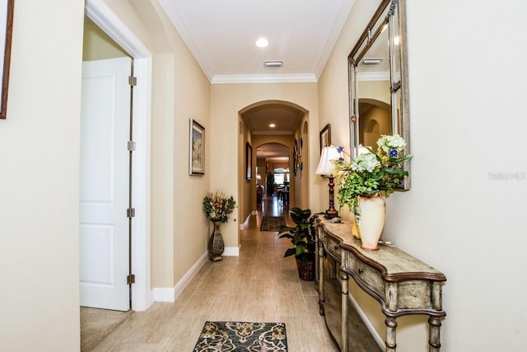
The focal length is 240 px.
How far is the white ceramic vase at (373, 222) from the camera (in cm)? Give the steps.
Endpoints: (372, 195), (371, 250)
Physical span ≈ 30.6 cm
Span in pixels = sqrt((372 - 371)^2 + (250 - 195)^2) = 55 px
Depth = focal length * physical span / span in pixels = 240 * 30.6 / 55 = 133.5 cm
